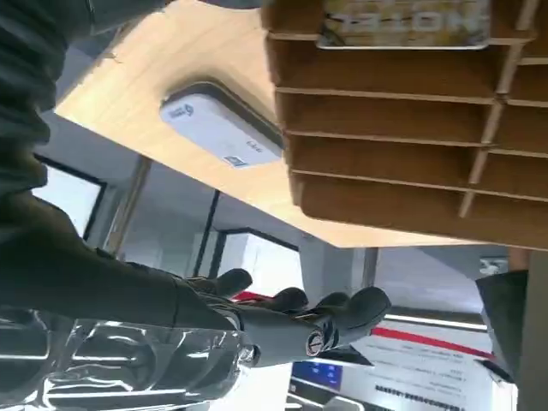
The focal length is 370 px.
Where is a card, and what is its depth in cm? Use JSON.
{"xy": [404, 20], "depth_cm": 14.5}
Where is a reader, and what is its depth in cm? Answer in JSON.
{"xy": [218, 128], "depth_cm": 38.2}
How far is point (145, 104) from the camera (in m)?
0.417
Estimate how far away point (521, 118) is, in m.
0.177
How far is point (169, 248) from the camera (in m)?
4.901
